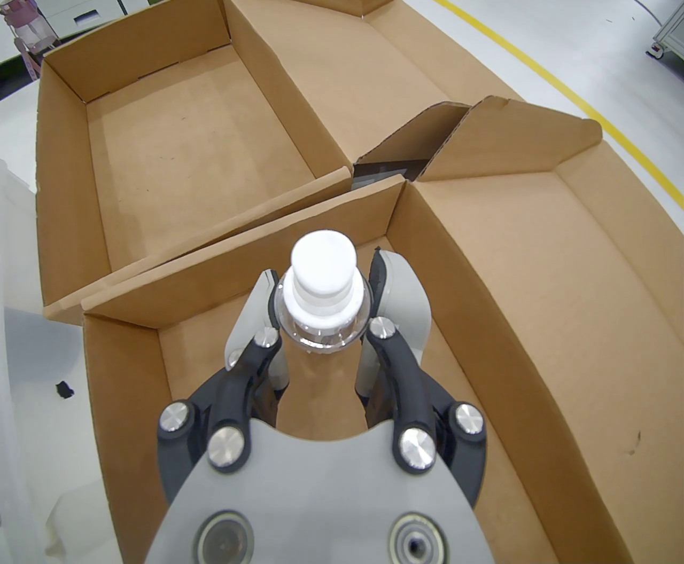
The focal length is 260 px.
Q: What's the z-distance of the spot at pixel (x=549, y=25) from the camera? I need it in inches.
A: 54.7 inches, roughly.
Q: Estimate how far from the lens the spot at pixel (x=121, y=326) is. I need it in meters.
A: 0.163 meters.
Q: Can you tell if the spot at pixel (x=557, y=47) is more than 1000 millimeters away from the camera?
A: Yes
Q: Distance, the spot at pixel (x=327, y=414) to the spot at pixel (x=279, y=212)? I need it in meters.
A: It comes to 0.141 meters.
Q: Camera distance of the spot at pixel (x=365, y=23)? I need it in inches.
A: The spot at pixel (x=365, y=23) sits about 13.5 inches away.
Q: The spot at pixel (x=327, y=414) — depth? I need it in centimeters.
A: The depth is 17.6 centimeters.
